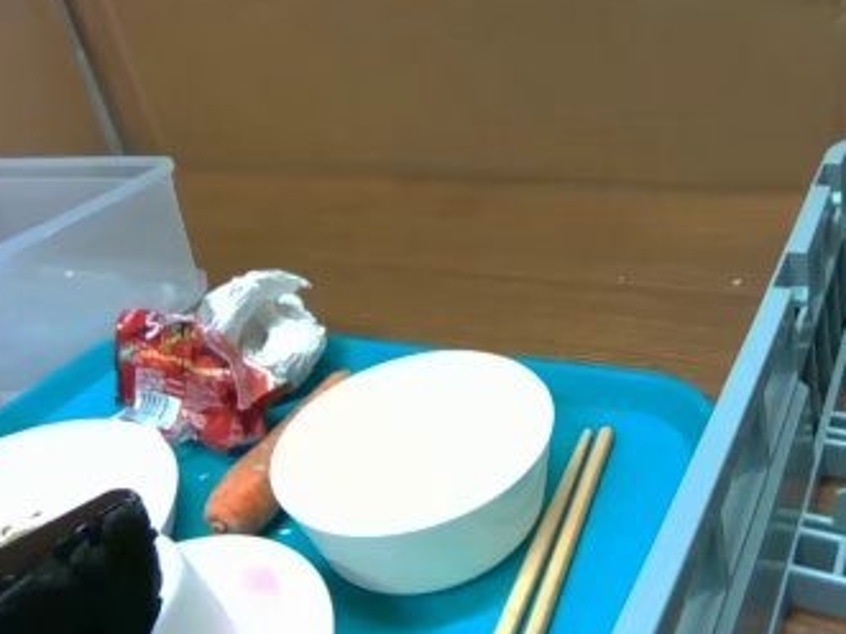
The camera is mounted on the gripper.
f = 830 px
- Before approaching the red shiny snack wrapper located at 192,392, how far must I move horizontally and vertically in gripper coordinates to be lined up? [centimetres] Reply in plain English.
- Move 19.8 centimeters left and 19.8 centimeters down.
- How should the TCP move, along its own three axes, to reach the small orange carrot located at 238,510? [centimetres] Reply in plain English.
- Move the gripper 13.5 centimeters left, 18.6 centimeters down and 20.3 centimeters forward.
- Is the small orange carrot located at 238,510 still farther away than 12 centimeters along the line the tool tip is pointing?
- yes
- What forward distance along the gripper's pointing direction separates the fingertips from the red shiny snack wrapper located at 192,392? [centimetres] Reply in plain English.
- I'd say 30.6 centimeters.
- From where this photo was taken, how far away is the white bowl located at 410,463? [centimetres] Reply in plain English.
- I'd estimate 34.6 centimeters.
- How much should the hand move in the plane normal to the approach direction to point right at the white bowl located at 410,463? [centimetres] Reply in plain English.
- The in-plane displacement from the gripper axis to the white bowl located at 410,463 amounts to 5.9 centimeters left and 16.0 centimeters down.
